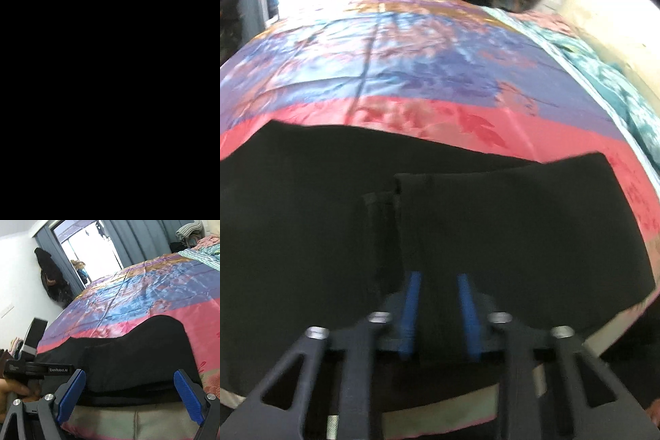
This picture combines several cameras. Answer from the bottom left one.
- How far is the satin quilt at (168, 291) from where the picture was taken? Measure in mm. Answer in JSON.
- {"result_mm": 473}
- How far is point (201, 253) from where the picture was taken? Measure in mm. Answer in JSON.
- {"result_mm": 810}
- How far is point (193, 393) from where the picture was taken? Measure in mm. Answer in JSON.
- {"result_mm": 62}
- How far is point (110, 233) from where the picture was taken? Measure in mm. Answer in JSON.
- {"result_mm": 1907}
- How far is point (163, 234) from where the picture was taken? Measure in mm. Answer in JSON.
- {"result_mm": 1577}
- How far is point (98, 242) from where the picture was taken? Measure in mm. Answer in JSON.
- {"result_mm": 2970}
